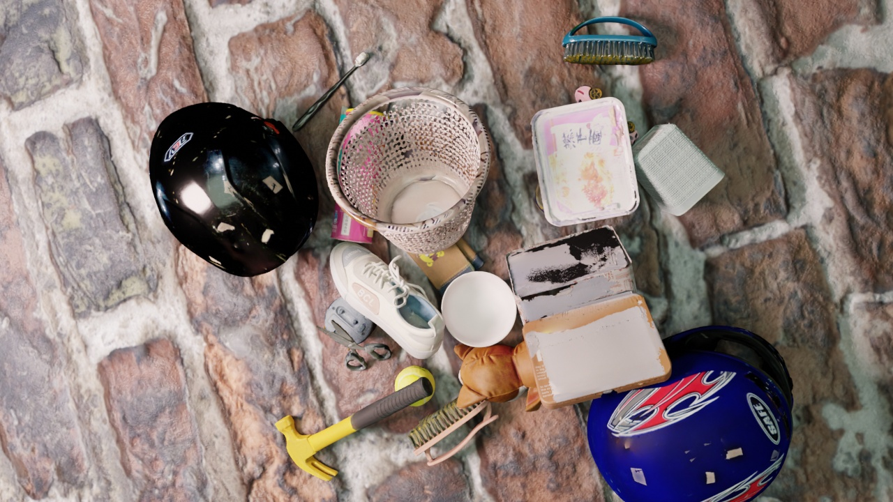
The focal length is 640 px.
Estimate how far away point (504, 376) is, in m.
0.937
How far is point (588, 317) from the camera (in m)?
0.865
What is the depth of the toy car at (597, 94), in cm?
99.5
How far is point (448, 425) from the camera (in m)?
1.010
